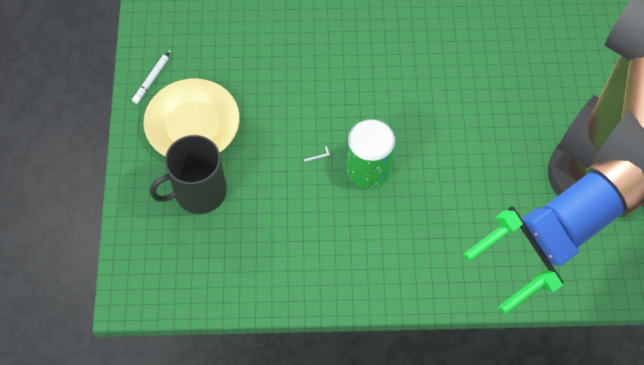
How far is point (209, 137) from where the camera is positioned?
162.9 cm

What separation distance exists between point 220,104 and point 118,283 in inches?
14.04

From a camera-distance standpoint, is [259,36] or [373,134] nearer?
[373,134]

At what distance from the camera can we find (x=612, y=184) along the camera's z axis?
1.186 metres

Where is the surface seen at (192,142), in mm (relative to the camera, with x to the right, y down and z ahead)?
(-207, -64, 1523)

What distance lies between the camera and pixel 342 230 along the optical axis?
1.558 m

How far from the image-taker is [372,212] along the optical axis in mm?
1572

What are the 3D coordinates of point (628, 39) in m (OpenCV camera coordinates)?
(0.384, -0.179, 1.192)

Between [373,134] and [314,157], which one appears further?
[314,157]

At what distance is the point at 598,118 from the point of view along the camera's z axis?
139.6 cm

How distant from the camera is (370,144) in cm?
150.2

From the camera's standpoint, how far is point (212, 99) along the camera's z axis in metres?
1.656

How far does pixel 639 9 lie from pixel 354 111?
592 millimetres

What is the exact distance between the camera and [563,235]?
3.877 ft

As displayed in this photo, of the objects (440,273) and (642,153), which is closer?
(642,153)

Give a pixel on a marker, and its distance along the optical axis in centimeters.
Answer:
(150,77), 167.2 centimeters

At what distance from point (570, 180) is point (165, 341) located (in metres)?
1.144

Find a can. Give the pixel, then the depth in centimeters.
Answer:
[370,153], 149.6 centimeters

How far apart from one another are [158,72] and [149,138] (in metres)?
0.140
